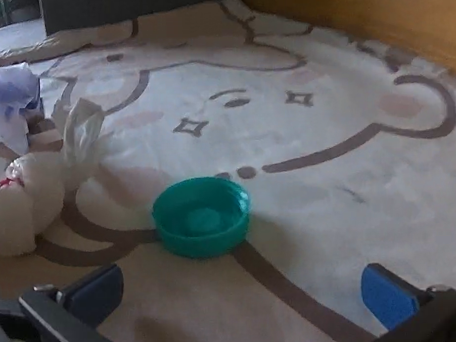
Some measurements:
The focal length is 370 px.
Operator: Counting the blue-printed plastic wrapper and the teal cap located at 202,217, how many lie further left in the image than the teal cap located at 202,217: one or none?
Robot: One
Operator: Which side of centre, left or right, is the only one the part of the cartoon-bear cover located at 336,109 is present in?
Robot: Right
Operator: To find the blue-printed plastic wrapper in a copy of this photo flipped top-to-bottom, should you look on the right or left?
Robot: Left
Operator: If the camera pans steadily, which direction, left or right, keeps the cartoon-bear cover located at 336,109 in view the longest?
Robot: Right
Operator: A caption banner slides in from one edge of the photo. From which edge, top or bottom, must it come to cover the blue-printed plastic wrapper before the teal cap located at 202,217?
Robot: Top
